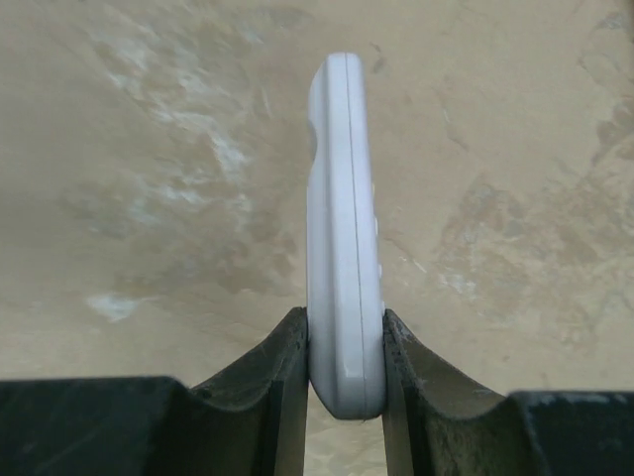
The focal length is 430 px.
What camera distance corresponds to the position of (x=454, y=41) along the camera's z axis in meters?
0.28

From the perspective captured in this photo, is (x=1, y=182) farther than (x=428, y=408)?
Yes

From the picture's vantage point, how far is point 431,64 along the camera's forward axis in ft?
0.90

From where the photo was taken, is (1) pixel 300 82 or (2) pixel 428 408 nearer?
(2) pixel 428 408

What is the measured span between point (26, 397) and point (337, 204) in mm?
104

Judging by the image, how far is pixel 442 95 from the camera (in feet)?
0.90

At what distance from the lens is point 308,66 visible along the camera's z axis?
0.851 ft

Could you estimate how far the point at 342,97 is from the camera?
5.85 inches

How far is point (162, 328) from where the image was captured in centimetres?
24.2

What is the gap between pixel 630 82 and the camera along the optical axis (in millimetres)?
302

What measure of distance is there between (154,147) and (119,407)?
0.23 meters

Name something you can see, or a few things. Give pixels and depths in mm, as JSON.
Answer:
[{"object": "remote control", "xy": [344, 198], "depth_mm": 132}]

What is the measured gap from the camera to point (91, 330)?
23.6 centimetres

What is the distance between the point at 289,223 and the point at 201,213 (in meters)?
0.05

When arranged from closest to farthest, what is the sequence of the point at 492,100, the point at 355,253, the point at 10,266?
the point at 355,253 < the point at 10,266 < the point at 492,100

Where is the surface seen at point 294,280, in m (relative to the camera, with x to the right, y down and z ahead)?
(-0.012, 0.025, 0.255)

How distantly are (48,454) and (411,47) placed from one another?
0.29 metres

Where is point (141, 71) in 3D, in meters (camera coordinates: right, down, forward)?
(-0.095, -0.090, 0.243)
